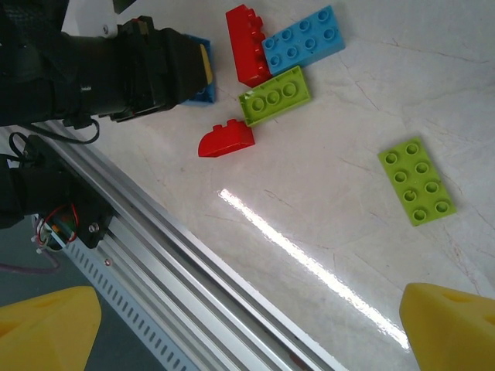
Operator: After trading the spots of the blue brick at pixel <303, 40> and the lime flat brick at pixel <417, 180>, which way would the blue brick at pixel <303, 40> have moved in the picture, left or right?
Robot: Right
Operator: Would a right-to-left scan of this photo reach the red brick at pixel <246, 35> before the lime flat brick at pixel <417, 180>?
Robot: No
